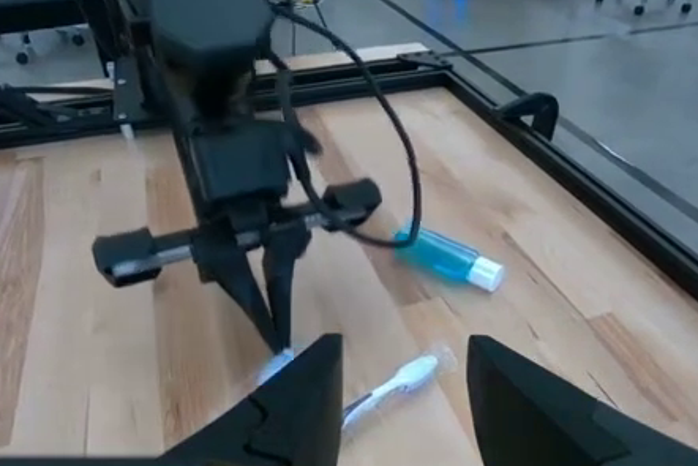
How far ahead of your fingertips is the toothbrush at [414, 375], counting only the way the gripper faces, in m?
around 0.187 meters
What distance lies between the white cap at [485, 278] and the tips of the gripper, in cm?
around 30.2 centimeters
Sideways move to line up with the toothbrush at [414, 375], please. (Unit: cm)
right by 2.6 centimeters
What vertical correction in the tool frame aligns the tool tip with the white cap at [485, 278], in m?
down by 0.092 meters
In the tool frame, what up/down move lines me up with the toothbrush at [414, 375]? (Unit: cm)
down by 12.3 centimeters
